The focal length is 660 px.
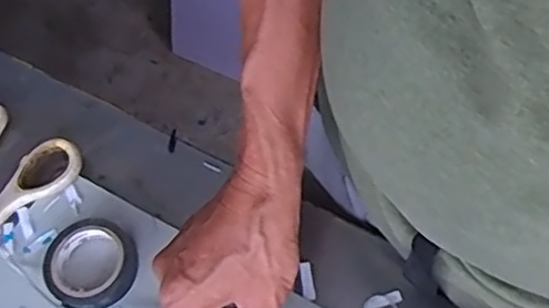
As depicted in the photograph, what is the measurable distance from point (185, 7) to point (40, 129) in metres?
0.856

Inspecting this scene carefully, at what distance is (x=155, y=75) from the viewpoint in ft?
4.760

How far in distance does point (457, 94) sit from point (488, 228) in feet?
0.193

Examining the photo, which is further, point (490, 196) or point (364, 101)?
point (364, 101)

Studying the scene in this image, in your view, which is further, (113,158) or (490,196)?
(113,158)

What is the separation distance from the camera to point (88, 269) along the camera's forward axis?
0.472 metres

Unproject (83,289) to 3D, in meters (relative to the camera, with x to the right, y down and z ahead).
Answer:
(-0.123, 0.087, 0.445)

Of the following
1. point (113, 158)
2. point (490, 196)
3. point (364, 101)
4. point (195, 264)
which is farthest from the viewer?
point (113, 158)

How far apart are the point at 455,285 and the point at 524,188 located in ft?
0.510

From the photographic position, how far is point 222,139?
137.1 centimetres

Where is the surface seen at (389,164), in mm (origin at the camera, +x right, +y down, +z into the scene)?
(52, 5, 298)

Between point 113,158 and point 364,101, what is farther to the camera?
point 113,158

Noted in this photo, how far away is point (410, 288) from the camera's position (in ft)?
1.494

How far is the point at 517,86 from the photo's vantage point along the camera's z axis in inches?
8.72

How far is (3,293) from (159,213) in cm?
11.4

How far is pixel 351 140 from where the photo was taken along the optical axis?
1.050 feet

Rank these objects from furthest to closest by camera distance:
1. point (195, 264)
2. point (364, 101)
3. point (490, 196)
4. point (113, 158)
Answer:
point (113, 158) > point (195, 264) > point (364, 101) > point (490, 196)

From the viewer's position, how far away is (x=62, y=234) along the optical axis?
46.6 cm

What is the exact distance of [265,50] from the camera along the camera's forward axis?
0.365 m

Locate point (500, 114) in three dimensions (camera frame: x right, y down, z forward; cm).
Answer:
(8.0, -1.4, 22.9)

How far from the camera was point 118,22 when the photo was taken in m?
1.520

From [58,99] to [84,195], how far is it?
91 mm

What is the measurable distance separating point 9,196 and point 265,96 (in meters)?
0.231
